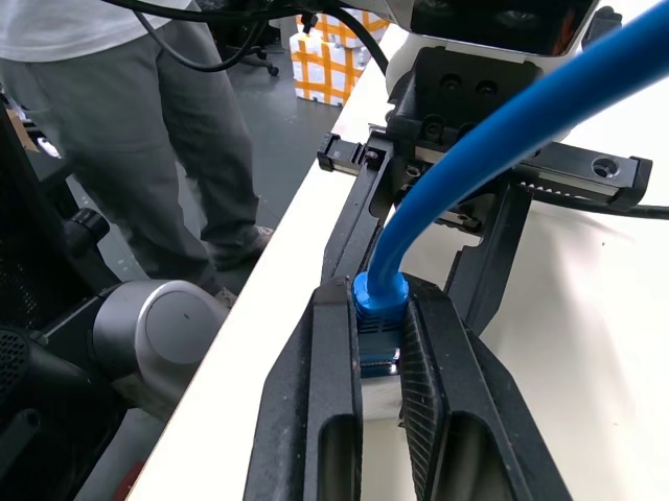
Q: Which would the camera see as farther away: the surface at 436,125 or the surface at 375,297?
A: The surface at 436,125.
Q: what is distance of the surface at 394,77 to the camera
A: ~15 centimeters.
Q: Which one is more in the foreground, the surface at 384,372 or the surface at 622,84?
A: The surface at 622,84.
